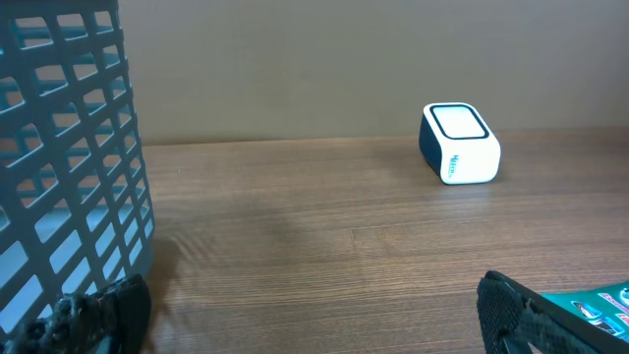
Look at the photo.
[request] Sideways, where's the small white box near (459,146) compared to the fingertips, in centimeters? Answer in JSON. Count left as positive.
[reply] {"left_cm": -20.2}
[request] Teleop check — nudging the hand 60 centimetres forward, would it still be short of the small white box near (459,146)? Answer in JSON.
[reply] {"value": false}
